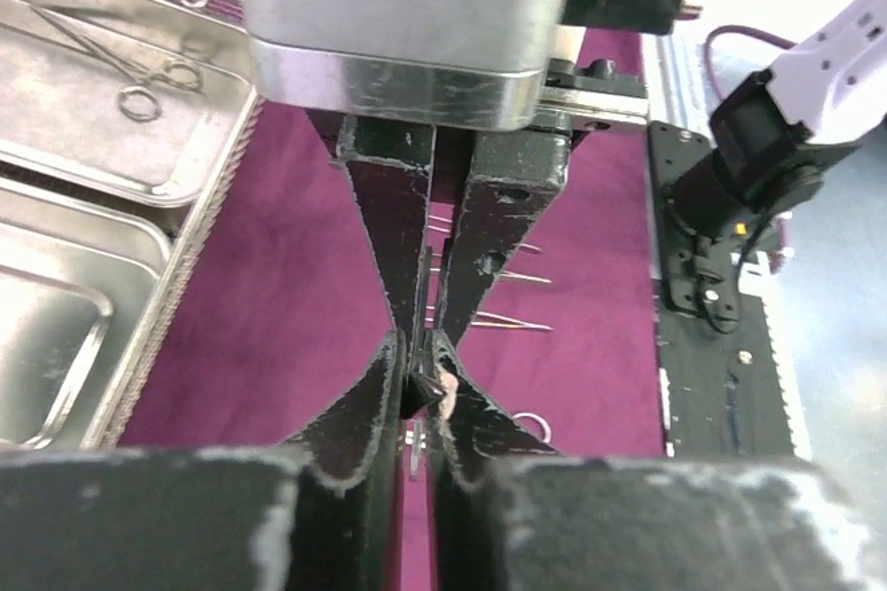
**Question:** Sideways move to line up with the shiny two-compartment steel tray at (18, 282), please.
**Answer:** left 22.6 cm

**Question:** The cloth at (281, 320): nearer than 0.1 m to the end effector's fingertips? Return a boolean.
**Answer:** false

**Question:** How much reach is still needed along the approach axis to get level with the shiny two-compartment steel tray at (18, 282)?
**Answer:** 12.3 cm

